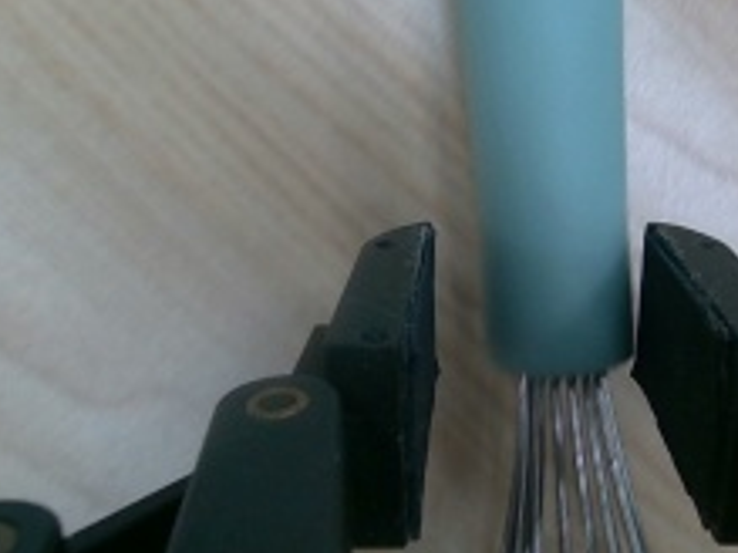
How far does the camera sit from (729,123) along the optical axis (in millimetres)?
111

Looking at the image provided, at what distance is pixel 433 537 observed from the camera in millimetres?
132

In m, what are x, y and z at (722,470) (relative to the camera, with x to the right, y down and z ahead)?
(0.037, 0.021, 0.072)

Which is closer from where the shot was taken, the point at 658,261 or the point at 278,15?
the point at 658,261

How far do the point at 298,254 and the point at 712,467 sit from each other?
0.240 feet

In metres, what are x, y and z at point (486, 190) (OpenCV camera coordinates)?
(0.015, -0.011, 0.089)

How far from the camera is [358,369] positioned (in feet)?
0.239

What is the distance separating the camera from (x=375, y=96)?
0.117m

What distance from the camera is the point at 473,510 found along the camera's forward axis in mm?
130

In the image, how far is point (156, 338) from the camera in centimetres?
12.9

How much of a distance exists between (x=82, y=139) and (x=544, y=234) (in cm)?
7.7

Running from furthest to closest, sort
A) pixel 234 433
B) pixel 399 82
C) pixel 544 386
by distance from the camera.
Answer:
pixel 399 82
pixel 544 386
pixel 234 433

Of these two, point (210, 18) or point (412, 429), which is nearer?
point (412, 429)

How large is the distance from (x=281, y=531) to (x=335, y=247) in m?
0.070

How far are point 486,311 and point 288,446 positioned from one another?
0.037 meters

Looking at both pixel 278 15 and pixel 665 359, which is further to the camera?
pixel 278 15

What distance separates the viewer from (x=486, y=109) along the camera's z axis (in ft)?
0.281

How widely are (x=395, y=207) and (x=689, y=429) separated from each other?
0.195ft

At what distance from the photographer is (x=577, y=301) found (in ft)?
0.284

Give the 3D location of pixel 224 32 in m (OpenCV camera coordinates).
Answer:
(-0.022, -0.038, 0.117)

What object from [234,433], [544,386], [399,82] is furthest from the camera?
[399,82]

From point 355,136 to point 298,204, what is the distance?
0.047 feet

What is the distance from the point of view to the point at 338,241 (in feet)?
0.402
